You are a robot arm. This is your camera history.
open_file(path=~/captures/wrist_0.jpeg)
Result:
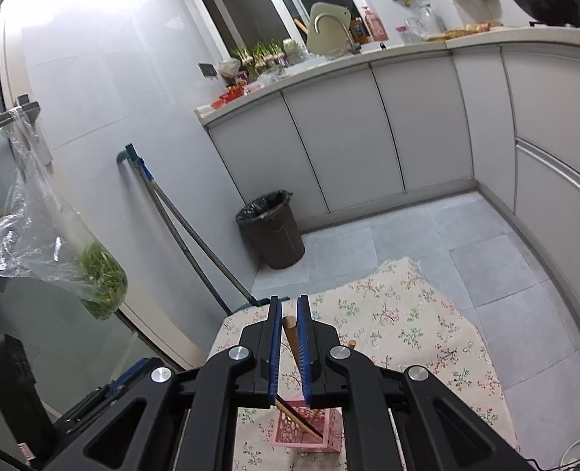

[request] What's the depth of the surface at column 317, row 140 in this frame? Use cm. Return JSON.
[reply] {"estimate_cm": 106.8}
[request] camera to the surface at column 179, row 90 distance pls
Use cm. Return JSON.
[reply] {"estimate_cm": 92.8}
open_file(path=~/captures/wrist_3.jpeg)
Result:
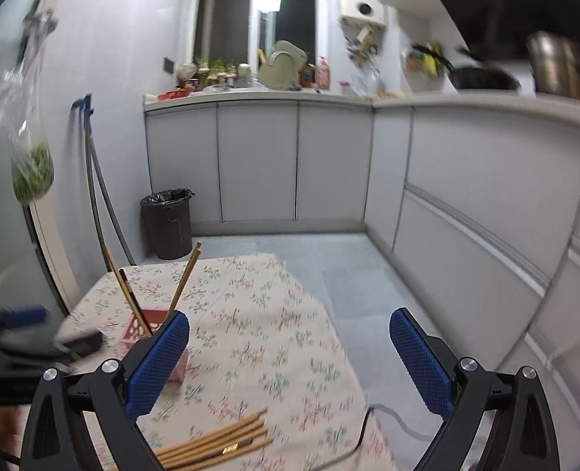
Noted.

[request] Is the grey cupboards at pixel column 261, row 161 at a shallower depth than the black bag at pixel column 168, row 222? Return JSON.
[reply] {"estimate": false}
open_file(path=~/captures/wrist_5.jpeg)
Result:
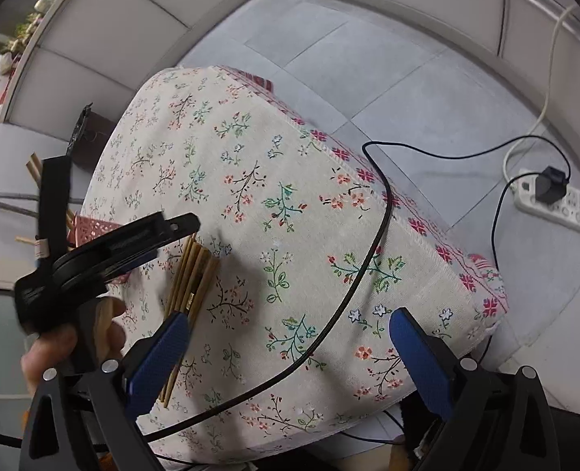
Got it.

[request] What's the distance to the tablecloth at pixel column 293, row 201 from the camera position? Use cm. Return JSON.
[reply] {"estimate_cm": 20.3}
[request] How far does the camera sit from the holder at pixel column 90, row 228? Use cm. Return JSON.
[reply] {"estimate_cm": 26.7}
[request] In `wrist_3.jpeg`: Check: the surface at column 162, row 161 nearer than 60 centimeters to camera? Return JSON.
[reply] {"estimate": false}
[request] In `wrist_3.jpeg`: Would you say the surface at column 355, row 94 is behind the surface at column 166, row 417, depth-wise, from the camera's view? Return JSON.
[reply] {"estimate": true}
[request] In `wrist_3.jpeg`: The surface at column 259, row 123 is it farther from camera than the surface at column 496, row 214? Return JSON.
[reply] {"estimate": true}
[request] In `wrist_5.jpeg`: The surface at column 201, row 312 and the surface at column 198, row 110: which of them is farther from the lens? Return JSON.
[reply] {"estimate": "surface at column 198, row 110"}
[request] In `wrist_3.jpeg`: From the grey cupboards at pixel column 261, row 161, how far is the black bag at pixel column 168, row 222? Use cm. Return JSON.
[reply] {"estimate_cm": 55.3}
